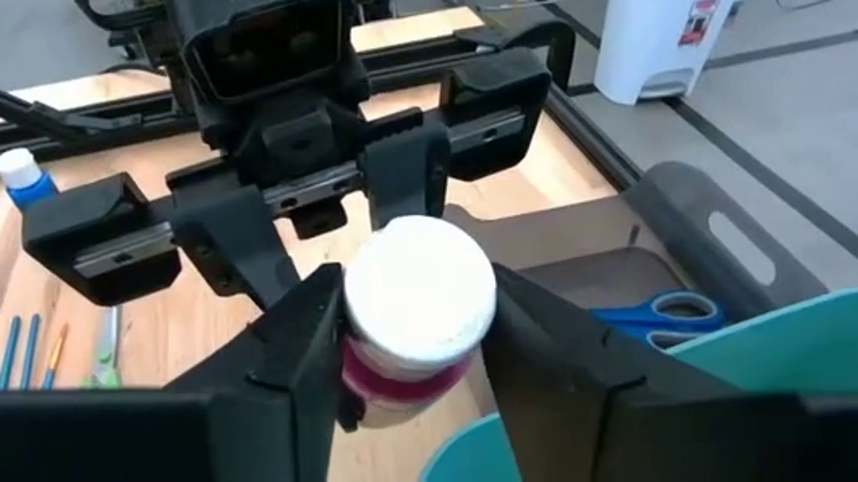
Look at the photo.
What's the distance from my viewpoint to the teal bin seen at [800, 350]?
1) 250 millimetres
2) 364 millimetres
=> 1)
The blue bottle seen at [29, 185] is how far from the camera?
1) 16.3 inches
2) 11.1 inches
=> 1)
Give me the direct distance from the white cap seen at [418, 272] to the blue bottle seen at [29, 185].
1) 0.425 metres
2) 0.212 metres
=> 1)
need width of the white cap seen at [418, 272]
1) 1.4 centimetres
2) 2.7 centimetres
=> 2)
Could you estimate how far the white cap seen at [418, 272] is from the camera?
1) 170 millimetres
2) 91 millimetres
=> 2)
